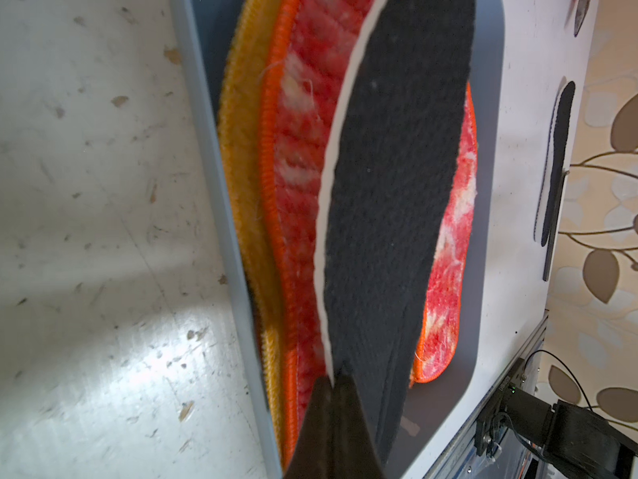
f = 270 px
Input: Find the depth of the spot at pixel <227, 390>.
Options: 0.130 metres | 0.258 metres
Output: 0.130 metres
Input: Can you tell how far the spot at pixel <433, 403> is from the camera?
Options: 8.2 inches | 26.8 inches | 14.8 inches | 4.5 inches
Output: 8.2 inches
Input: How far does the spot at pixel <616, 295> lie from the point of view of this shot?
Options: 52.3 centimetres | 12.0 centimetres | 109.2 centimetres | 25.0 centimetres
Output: 52.3 centimetres
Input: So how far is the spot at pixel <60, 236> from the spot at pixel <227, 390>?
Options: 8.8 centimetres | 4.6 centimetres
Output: 8.8 centimetres
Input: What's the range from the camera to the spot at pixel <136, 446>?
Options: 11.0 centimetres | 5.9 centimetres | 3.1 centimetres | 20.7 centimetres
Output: 11.0 centimetres
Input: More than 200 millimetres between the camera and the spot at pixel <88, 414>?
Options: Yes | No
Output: No
